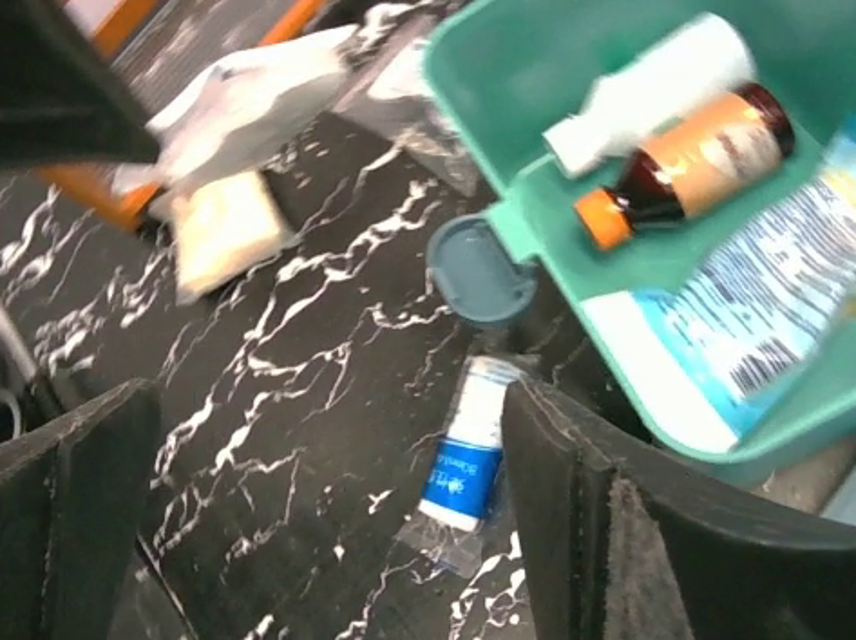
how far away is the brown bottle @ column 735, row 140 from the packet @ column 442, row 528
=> 23.2 centimeters.
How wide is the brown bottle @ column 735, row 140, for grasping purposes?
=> 4.2 centimeters.
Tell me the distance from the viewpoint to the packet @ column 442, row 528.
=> 36.2 centimeters.
